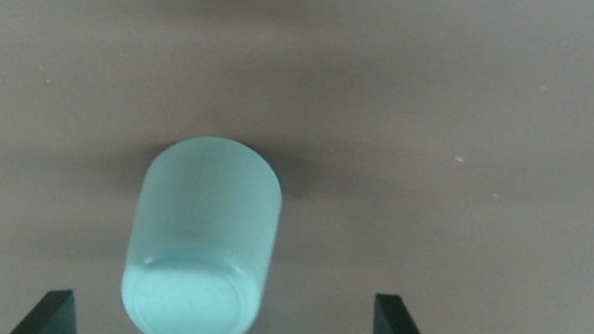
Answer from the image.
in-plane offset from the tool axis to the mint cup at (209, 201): 1.2cm to the left and 1.9cm up
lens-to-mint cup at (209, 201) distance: 21.8cm
